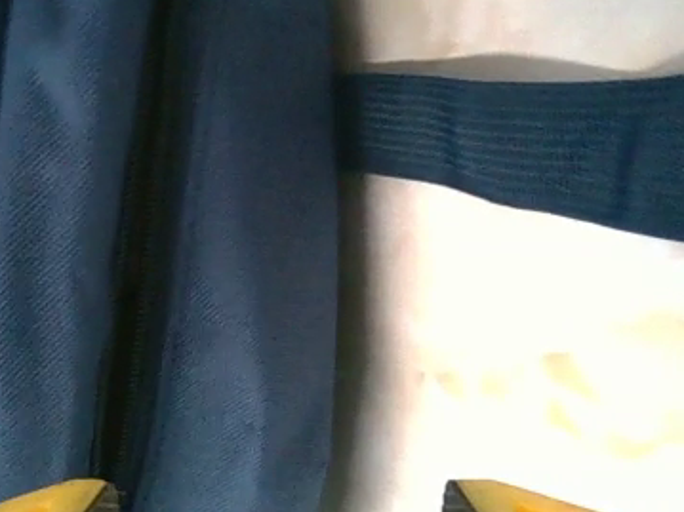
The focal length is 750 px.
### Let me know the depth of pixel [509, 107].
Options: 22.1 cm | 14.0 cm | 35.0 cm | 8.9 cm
14.0 cm

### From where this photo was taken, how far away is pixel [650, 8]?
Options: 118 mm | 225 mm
118 mm

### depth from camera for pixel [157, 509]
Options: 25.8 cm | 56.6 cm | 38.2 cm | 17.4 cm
17.4 cm

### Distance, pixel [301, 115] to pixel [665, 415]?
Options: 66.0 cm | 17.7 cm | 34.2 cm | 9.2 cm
9.2 cm

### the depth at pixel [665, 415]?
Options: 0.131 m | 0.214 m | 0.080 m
0.131 m

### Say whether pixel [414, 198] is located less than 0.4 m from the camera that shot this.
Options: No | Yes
Yes

